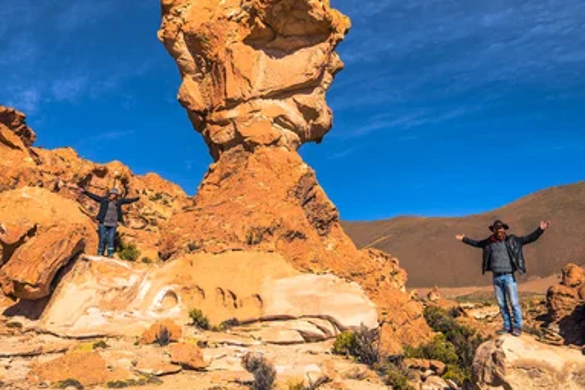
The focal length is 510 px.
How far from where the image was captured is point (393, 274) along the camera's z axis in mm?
16426

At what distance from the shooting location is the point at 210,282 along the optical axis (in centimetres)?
1139

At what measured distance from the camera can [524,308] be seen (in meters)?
33.0

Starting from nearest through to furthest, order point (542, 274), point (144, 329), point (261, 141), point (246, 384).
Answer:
1. point (246, 384)
2. point (144, 329)
3. point (261, 141)
4. point (542, 274)

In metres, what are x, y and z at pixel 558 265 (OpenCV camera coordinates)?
(40.61, 10.67, 79.25)

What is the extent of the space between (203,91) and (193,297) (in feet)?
23.4

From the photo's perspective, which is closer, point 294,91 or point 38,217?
point 38,217

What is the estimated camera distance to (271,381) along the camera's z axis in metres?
7.91

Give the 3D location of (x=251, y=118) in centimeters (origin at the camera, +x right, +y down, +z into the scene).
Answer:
(-118, -218, 1445)

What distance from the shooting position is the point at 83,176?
16.1m

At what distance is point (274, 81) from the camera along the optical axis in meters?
14.7

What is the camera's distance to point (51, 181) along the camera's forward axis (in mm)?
13260

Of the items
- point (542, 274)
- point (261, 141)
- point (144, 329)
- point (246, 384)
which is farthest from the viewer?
point (542, 274)

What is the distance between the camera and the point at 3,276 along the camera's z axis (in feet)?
34.0

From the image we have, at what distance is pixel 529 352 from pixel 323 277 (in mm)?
4636

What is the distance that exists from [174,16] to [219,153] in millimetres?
4484

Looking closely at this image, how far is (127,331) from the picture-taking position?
32.8 ft

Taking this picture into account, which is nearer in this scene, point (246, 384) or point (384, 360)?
point (246, 384)

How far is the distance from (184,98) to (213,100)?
3.86ft

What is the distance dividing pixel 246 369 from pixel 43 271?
15.6 feet

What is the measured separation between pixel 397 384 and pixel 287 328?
2636 mm

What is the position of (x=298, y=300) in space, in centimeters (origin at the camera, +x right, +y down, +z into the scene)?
(12, 225, 1104)

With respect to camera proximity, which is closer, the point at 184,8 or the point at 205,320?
the point at 205,320
